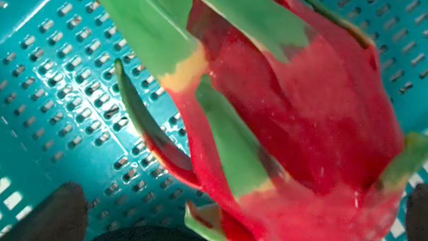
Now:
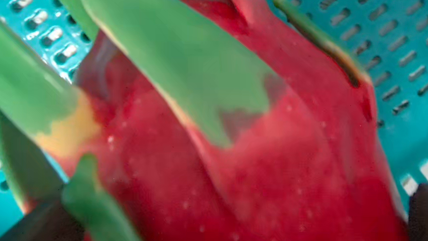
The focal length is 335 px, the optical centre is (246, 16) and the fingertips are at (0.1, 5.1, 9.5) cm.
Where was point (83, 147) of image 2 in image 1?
[195, 78]
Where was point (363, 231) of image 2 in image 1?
[371, 129]
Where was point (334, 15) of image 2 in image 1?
[348, 12]
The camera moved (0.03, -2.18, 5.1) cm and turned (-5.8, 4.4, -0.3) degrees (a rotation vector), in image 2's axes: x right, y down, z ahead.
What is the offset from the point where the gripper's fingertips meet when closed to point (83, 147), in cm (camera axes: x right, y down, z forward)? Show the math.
In image 1: (195, 78)
Lens distortion: small
Corrected for the turn = (195, 78) rotated by (5.8, -4.4, 0.3) degrees = (169, 44)
Disparity in y = 44 - 147 = -103 px
Pixels from centre = 44 - 16 = 28 px
Depth = (focal length * move down - pixels from centre * move ahead) / disparity = (335 * (-2.18) - 28 * 5.1) / (-103) = (-730.3 - 142.8) / (-103) = -873.1 / (-103) = 8.5 cm
Right of the camera ≈ -4.1 cm
Down from the camera ≈ 3.1 cm
Offset = (right, down, depth) - fingertips = (-4.1, 3.1, 8.5) - (0.1, 5.1, 9.5) = (-4.2, -2.0, -1.0) cm
Is that point where the fingertips would close? no
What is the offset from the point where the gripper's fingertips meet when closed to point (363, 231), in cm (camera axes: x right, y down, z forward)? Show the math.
In image 1: (371, 129)
Lens distortion: small
Corrected for the turn = (371, 129) rotated by (5.8, -4.4, 0.3) degrees = (339, 91)
Disparity in y = 91 - 231 = -140 px
Pixels from centre = 91 - 16 = 75 px
Depth = (focal length * move down - pixels from centre * move ahead) / disparity = (335 * (-2.18) - 75 * 5.1) / (-140) = (-730.3 - 382.5) / (-140) = -1112.8 / (-140) = 7.9 cm
Right of the camera ≈ 2.8 cm
Down from the camera ≈ 4.8 cm
Offset = (right, down, depth) - fingertips = (2.8, 4.8, 7.9) - (0.1, 5.1, 9.5) = (2.7, -0.3, -1.6) cm
Is that point where the fingertips would close? maybe
